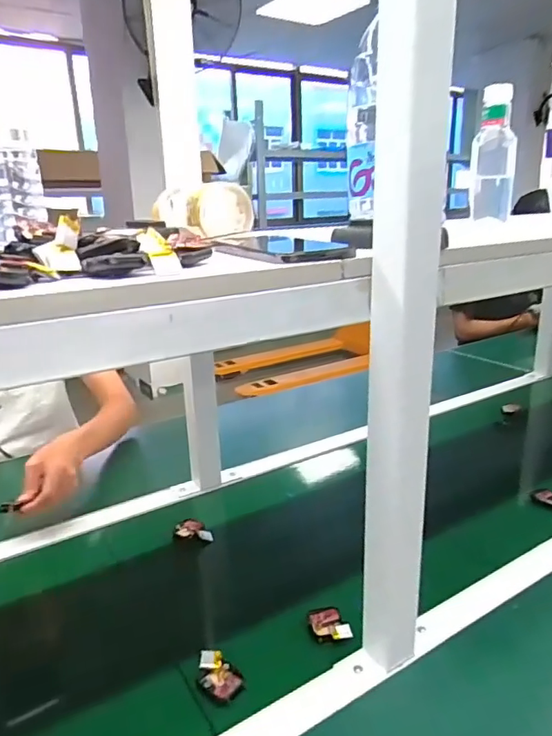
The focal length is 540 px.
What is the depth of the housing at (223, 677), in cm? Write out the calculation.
Edge pixels: (219, 650), (219, 705)
Actual span ≈ 5.5 cm
Apparent span = 705 - 650 = 55 px
Distance from the camera = focal length × actual span / apparent span = 540 × 5.5 / 55 = 54.0 cm
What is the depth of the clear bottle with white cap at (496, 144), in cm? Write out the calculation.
Edge pixels: (498, 83), (489, 219)
Actual span ≈ 21.4 cm
Apparent span = √((498 - 489)² + (219 - 83)²) = 136 px
Distance from the camera = focal length × actual span / apparent span = 540 × 21.4 / 136 = 85.0 cm
